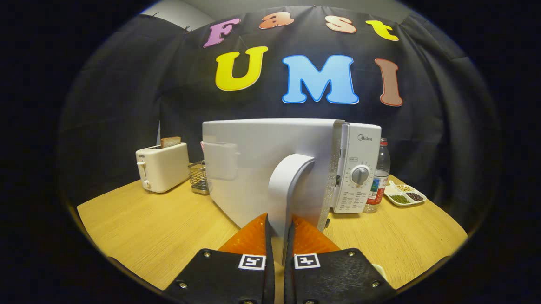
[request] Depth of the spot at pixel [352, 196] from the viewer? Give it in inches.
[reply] The camera is 11.9 in from the spot at pixel [352, 196].
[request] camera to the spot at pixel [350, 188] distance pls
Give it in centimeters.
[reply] Approximately 29.9 cm.
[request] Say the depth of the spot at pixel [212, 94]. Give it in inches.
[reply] About 28.8 in from the camera.
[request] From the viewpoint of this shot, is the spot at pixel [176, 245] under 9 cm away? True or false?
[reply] False.
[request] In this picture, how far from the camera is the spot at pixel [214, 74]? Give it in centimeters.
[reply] Around 70.9 cm.
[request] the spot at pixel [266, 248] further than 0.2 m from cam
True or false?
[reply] False.
